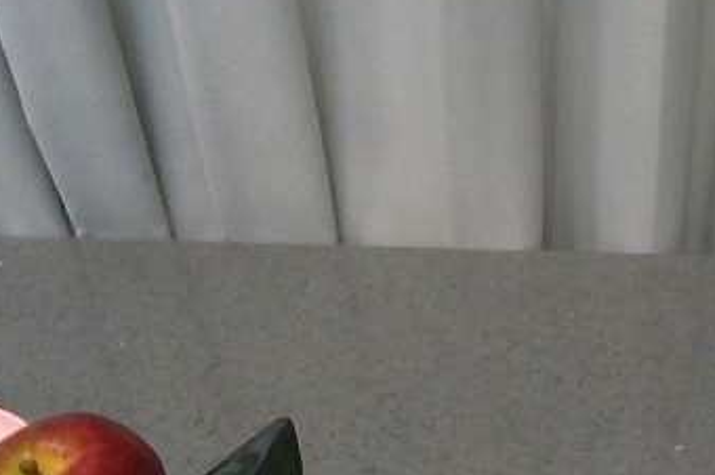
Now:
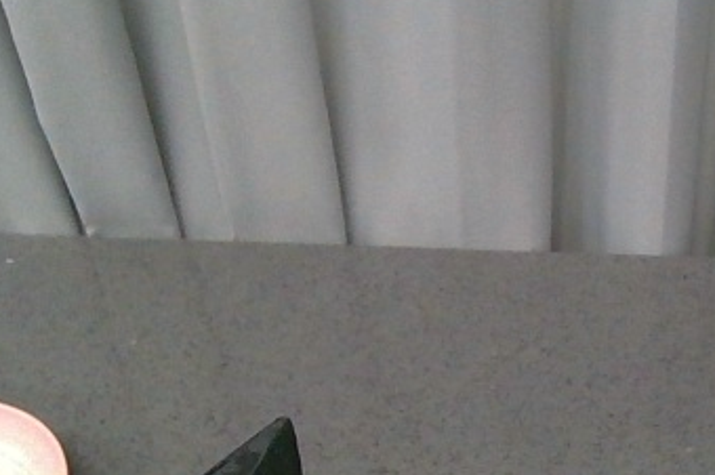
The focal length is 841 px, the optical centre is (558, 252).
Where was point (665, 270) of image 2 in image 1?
[656, 268]
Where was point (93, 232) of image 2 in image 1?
[83, 233]
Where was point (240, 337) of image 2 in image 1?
[230, 338]
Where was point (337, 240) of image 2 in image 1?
[328, 240]
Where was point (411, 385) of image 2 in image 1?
[401, 385]
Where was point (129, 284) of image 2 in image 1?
[119, 286]
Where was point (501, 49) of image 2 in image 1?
[490, 48]
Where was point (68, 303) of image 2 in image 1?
[57, 305]
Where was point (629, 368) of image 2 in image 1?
[620, 367]
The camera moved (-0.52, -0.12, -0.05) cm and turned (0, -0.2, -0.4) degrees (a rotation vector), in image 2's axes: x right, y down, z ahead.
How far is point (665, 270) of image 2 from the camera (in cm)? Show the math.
In image 1: (656, 268)
Lens distortion: small
Corrected for the turn = (656, 268) rotated by (0, 0.2, 0.4) degrees = (659, 269)
Parallax in x = 659 − 665 = -6 px, too small to triangulate
Depth by eye ≈ 68.1 cm
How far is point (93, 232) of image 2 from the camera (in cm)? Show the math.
In image 1: (83, 233)
Lens distortion: small
Corrected for the turn = (83, 233) rotated by (0, 0.2, 0.4) degrees = (87, 230)
Parallax in x = 87 − 93 = -6 px, too small to triangulate
Depth by eye ≈ 70.4 cm
